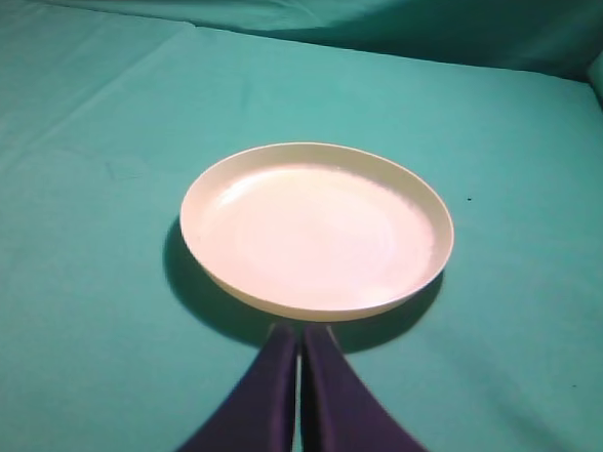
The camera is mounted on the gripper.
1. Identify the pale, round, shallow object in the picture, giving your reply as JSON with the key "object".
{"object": "plate"}
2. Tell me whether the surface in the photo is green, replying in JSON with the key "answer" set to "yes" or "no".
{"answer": "yes"}
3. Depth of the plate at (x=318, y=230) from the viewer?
36.1 cm
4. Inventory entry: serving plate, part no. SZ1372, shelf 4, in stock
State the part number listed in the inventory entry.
SZ1372
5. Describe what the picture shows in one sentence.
An empty, pale pinkish-white plate sits on a green surface, with a dark, blurry object reaching in from the bottom edge.
